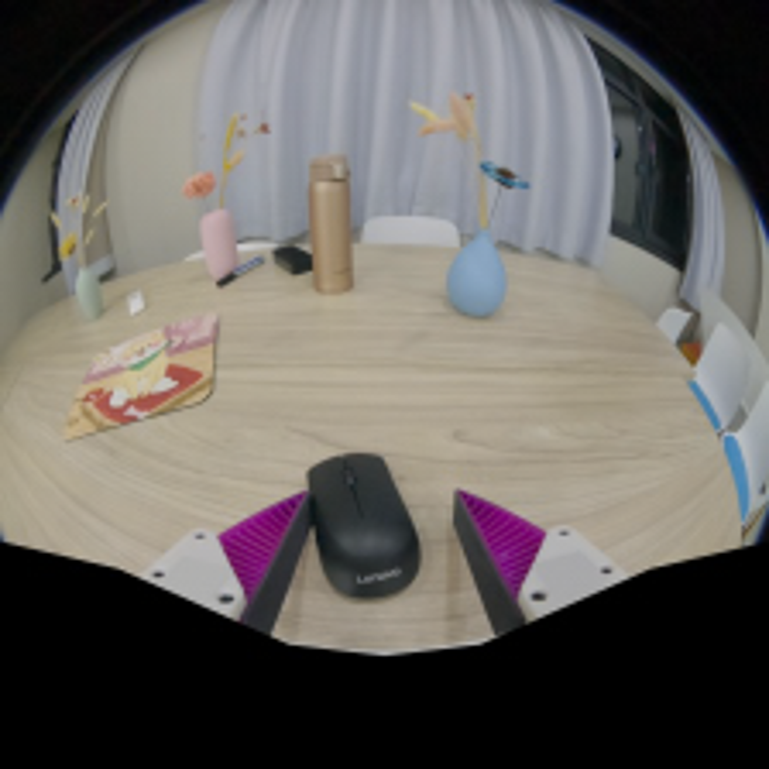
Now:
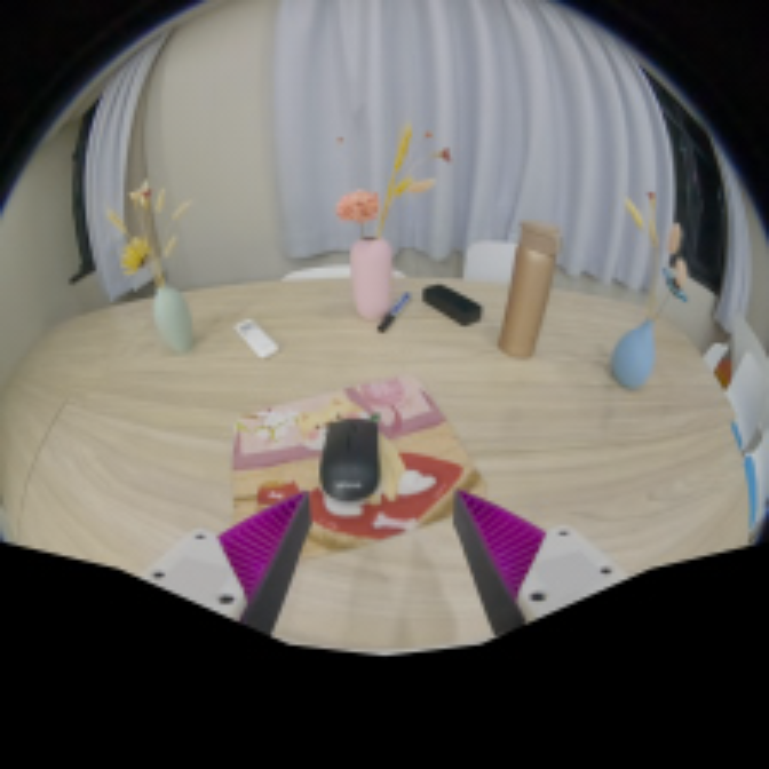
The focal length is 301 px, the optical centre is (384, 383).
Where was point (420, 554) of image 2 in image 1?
[139, 437]
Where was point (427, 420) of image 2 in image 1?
[200, 342]
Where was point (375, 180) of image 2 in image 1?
[272, 167]
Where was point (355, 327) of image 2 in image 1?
[205, 287]
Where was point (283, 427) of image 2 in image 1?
[117, 355]
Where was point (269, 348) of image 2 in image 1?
[138, 307]
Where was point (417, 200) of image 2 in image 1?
hidden
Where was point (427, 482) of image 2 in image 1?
[172, 384]
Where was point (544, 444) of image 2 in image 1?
[299, 359]
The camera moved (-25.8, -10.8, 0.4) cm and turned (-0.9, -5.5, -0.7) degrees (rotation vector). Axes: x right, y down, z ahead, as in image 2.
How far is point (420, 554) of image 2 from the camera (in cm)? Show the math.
In image 1: (139, 437)
Lens distortion: too large to triangulate
Estimated depth ≈ 24.1 cm
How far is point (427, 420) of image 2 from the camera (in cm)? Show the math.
In image 1: (200, 342)
Lens distortion: too large to triangulate
Estimated depth ≈ 35.9 cm
